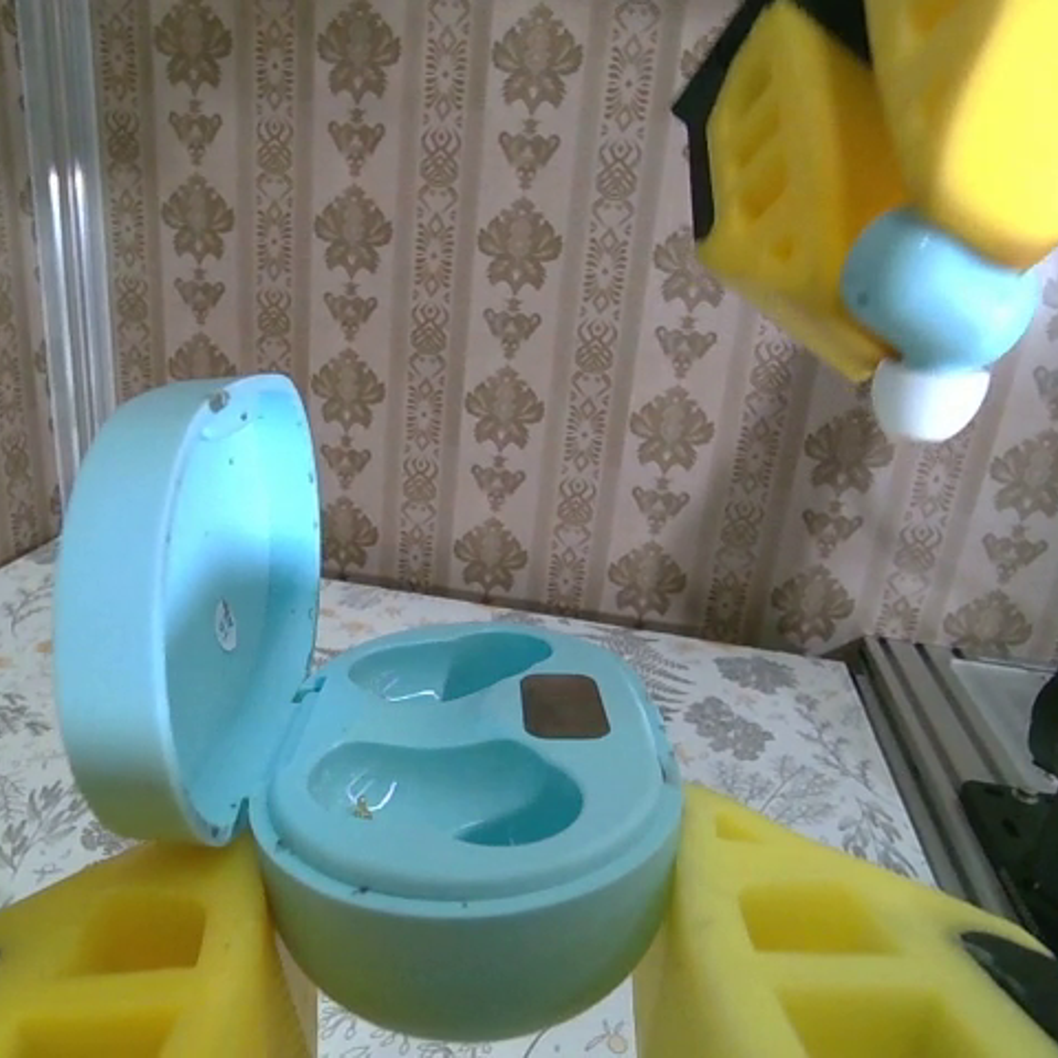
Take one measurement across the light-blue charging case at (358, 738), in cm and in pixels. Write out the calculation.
True span ≈ 5.8 cm
Opposite edges: (72, 498), (631, 967)
Span in the image = √((631 - 72)² + (967 - 498)²) = 730 px
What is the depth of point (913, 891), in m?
0.068
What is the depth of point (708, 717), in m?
0.596
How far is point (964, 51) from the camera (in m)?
0.088
